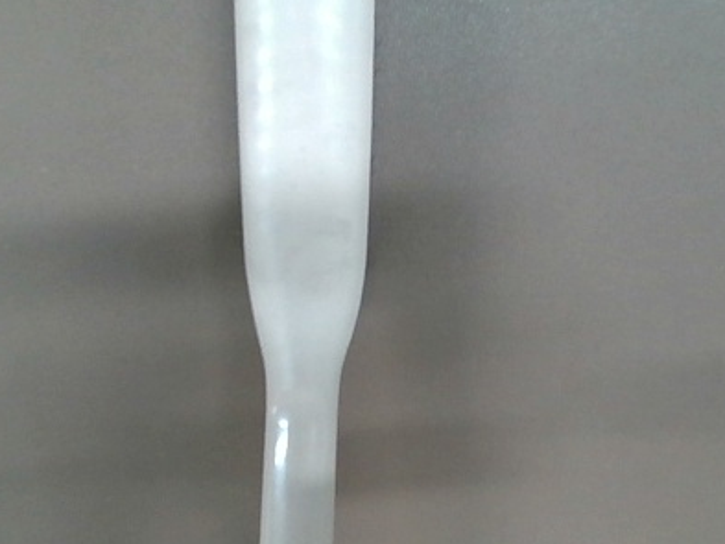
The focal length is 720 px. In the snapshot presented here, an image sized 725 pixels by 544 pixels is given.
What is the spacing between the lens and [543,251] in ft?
0.860

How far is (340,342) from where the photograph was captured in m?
0.237

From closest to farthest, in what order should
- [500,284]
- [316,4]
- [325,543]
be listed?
[316,4] → [325,543] → [500,284]

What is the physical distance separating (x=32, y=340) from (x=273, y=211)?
128mm

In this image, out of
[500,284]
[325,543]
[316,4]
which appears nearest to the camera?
[316,4]

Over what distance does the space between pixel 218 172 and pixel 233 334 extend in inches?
2.42

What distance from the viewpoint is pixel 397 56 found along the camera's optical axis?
248 mm

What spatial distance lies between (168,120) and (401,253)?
0.095 metres

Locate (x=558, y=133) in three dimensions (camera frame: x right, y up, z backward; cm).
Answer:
(6.8, 4.8, -25.2)

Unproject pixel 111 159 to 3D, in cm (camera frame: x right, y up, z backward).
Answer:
(-9.0, 4.0, -26.1)

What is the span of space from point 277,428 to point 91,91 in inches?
5.29

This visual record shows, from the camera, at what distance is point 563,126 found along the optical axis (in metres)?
0.251

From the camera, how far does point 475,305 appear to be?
26.8 centimetres

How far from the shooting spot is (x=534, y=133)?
25.3cm

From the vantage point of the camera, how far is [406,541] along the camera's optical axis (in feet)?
0.963

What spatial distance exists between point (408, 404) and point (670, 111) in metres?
0.141

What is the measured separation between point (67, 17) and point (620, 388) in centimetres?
24.1

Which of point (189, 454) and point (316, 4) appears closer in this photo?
point (316, 4)

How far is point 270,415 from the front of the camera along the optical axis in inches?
9.42

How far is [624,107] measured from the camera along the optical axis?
0.818 feet

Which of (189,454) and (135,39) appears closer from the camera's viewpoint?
(135,39)

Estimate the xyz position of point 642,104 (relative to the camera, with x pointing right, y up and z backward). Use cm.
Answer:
(9.6, 5.7, -24.9)

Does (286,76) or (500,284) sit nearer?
(286,76)
